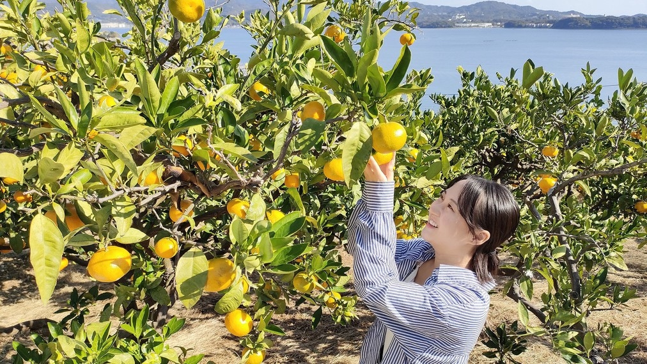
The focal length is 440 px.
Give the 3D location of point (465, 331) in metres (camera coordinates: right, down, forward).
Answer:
(0.35, 0.37, 1.08)

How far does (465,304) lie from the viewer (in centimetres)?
108

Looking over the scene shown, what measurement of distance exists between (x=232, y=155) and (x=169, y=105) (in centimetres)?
24

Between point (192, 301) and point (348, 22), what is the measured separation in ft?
5.06

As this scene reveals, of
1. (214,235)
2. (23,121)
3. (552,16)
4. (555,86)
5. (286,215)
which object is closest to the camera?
(286,215)

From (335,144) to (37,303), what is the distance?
3.39m

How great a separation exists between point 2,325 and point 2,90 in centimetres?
269

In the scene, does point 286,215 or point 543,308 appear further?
point 543,308

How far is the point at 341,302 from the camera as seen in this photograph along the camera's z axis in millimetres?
2170

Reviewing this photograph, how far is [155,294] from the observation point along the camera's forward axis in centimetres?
168

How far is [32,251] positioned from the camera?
70cm

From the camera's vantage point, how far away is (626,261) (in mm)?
4188

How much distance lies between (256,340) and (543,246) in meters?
1.24

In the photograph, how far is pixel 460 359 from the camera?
3.85 feet

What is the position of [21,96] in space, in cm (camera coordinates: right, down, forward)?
(-80, -23, 116)

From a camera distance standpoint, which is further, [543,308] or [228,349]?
[228,349]

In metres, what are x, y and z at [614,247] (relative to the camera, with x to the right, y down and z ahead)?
(1.29, 0.29, 1.95)

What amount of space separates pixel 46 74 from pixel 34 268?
109 centimetres

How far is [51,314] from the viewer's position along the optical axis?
320 centimetres

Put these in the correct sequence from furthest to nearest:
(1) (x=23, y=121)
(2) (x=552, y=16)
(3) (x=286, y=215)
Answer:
1. (2) (x=552, y=16)
2. (1) (x=23, y=121)
3. (3) (x=286, y=215)

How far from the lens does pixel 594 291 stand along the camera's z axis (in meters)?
1.71

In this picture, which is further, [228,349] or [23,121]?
[228,349]

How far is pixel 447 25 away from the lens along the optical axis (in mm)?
10164
